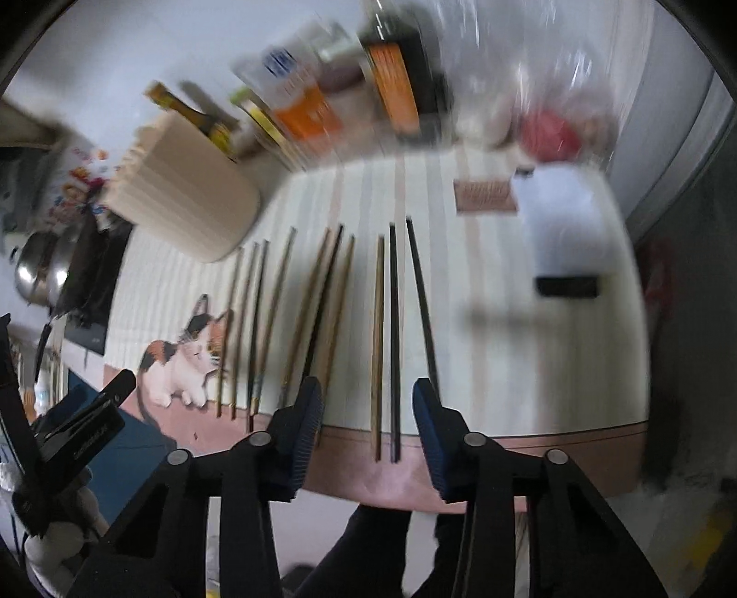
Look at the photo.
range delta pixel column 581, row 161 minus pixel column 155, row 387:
-117 millimeters.
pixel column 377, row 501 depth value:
218 millimeters.
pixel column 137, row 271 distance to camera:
412 millimeters.
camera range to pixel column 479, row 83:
180 millimeters.
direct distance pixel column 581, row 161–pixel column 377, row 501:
405 millimeters.
